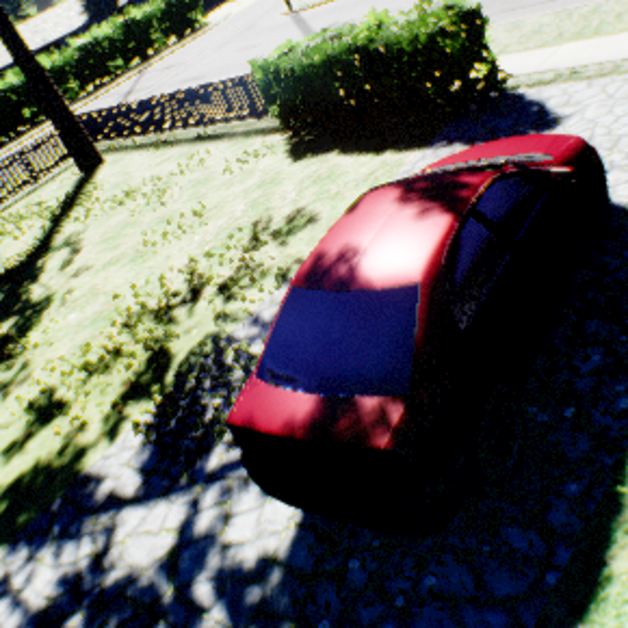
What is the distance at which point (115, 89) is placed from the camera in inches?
1402

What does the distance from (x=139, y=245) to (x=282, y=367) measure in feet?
27.8

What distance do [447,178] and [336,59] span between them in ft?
23.6

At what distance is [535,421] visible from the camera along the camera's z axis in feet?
18.8

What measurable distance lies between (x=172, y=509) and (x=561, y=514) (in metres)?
3.48

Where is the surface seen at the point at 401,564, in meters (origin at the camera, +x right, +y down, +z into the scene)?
(0.60, 1.69, 5.30)

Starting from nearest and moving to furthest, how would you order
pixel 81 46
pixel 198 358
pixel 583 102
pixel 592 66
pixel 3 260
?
1. pixel 198 358
2. pixel 583 102
3. pixel 592 66
4. pixel 3 260
5. pixel 81 46

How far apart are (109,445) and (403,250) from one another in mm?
4516

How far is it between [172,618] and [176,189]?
35.7 ft

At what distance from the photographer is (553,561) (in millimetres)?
4831

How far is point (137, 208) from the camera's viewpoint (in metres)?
15.3

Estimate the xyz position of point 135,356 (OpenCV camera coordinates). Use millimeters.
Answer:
(-2429, 500, 9503)

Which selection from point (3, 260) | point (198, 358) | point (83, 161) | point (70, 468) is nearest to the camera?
point (70, 468)

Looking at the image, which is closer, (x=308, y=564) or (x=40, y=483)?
(x=308, y=564)

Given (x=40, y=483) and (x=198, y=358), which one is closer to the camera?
(x=40, y=483)

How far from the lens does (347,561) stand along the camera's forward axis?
5433 millimetres

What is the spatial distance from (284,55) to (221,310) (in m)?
6.91

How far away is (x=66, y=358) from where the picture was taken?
10.5m

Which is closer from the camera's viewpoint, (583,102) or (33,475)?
(33,475)

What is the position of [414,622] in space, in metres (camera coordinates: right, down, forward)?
(0.63, 1.92, 4.93)

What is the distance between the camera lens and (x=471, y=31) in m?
10.6

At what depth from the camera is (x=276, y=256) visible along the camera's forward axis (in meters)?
10.2

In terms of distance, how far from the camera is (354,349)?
5.12m
